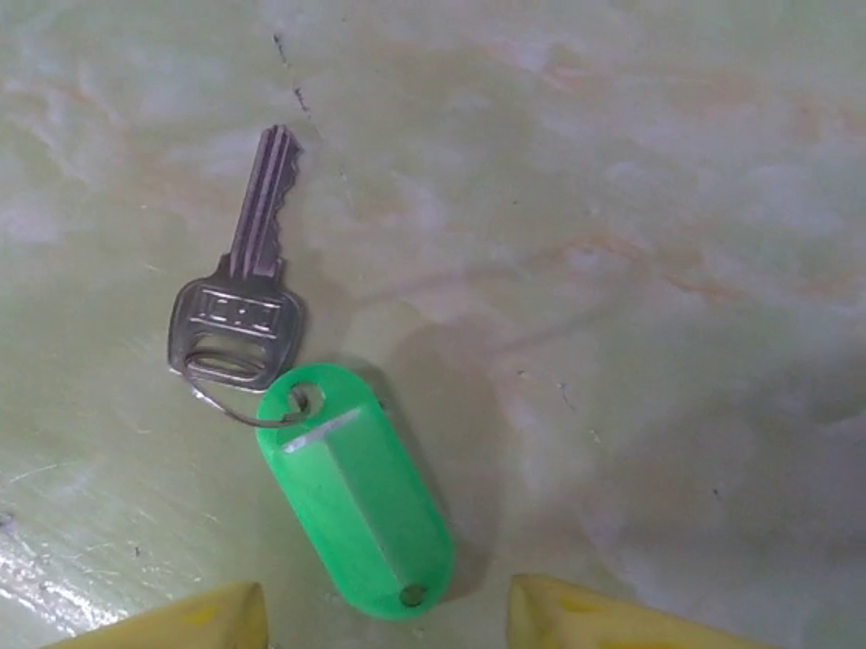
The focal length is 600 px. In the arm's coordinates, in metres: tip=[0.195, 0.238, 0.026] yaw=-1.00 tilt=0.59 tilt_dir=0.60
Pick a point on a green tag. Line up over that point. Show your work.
Green tag: pixel (345, 472)
Spot straight below the gripper: (387, 591)
Error right in the picture ≈ -0.007 m
Error up in the picture ≈ 0.021 m
Picture right, in the arm's axes = (cos(yaw), sin(yaw)) = (cos(-1.00), sin(-1.00)) = (0.540, -0.841)
Picture up, in the arm's axes = (-sin(yaw), cos(yaw)) = (0.841, 0.540)
Move = error right * picture right + error up * picture up = -0.007 * (0.540, -0.841) + 0.021 * (0.841, 0.540) = (0.014, 0.017) m
New position = tip + move = (0.195, 0.238) + (0.014, 0.017) = (0.209, 0.255) m
Length of the move = sqrt(0.014^2 + 0.017^2) = 0.022 m
Lined up to begin with (within 0.02 m)? 0.022 >= 0.02, so no
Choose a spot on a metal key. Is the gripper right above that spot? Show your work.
Metal key: pixel (235, 331)
Spot straight below the gripper: (387, 591)
Error right in the picture ≈ -0.028 m
Error up in the picture ≈ 0.048 m
Picture right, in the arm's axes = (cos(yaw), sin(yaw)) = (cos(-1.00), sin(-1.00)) = (0.540, -0.841)
Picture up, in the arm's axes = (-sin(yaw), cos(yaw)) = (0.841, 0.540)
Move = error right * picture right + error up * picture up = -0.028 * (0.540, -0.841) + 0.048 * (0.841, 0.540) = (0.025, 0.049) m
New position = tip + move = (0.195, 0.238) + (0.025, 0.049) = (0.220, 0.287) m
Length of the move = sqrt(0.025^2 + 0.049^2) = 0.055 m
Lined up (within 0.02 m)? 0.055 >= 0.02, so no
